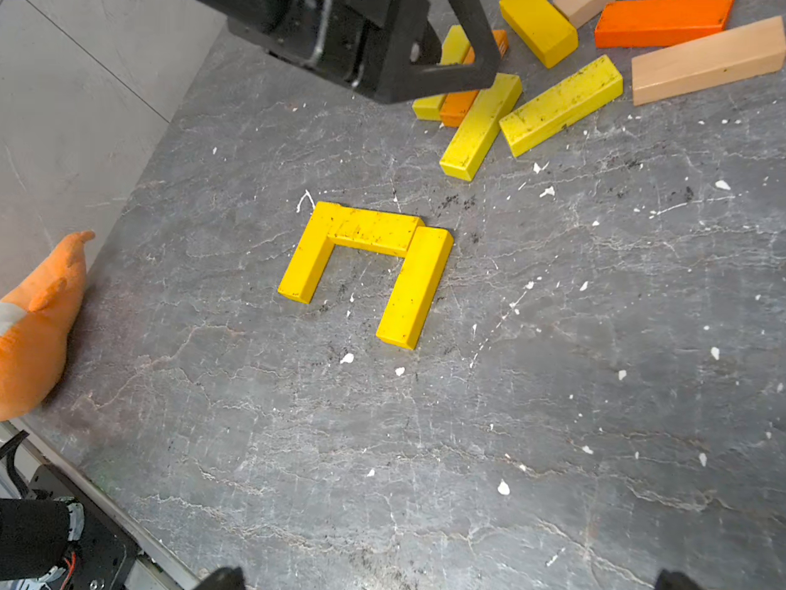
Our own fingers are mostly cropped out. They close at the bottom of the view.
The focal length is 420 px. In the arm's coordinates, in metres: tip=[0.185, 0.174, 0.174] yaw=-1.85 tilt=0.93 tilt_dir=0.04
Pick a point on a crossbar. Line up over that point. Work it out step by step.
Crossbar: pixel (370, 229)
Spot straight below the gripper: (569, 561)
Gap right in the image ~ -0.139 m
Gap up in the image ~ 0.234 m
Image right, in the arm's axes = (cos(yaw), sin(yaw)) = (cos(-1.85), sin(-1.85)) = (-0.276, -0.961)
Image up, in the arm's axes = (-sin(yaw), cos(yaw)) = (0.961, -0.276)
Move = gap right * image right + gap up * image up = -0.139 * (-0.276, -0.961) + 0.234 * (0.961, -0.276) = (0.263, 0.069) m
Goal = tip + move = (0.185, 0.174) + (0.263, 0.069) = (0.448, 0.243) m
Length of the move = sqrt(0.263**2 + 0.069**2) = 0.272 m
Lined up already (within 0.02 m)? 0.272 >= 0.02, so no
